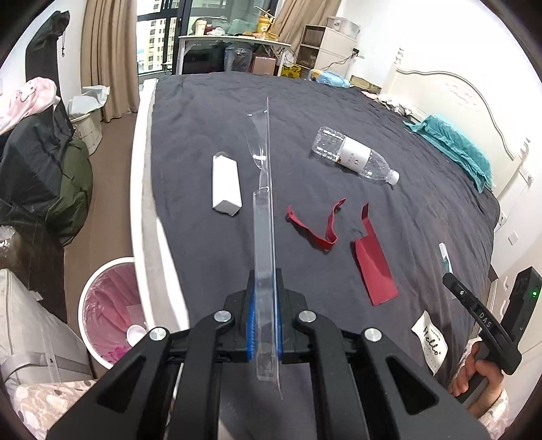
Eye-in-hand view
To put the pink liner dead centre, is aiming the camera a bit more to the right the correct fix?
no

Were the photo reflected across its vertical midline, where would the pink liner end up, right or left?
right

